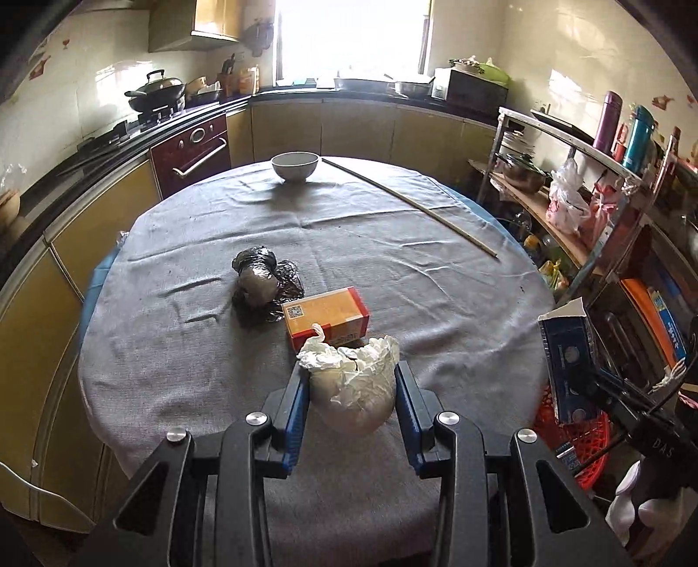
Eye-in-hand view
Q: Which of the white bowl seen at (296, 166) or the crumpled black plastic bag seen at (262, 284) is the shorter distance from the camera?
A: The crumpled black plastic bag.
Q: Say the depth of the round grey-clothed table seen at (196, 362). Use millimeters.
A: 264 mm.
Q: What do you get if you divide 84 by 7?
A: Dividing 84 by 7 gives 12.
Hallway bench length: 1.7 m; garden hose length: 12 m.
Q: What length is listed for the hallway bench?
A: 1.7 m
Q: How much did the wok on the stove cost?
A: The photo can't tell me that.
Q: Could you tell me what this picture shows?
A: A gripper holds a pale bundle with a crumpled white top over a cloth-covered round table in a kitchen, with cabinets, a stove and a crowded rack around it.
Q: distance camera the orange carton seen at (325, 319)
Use millimeters.
A: 265 mm.
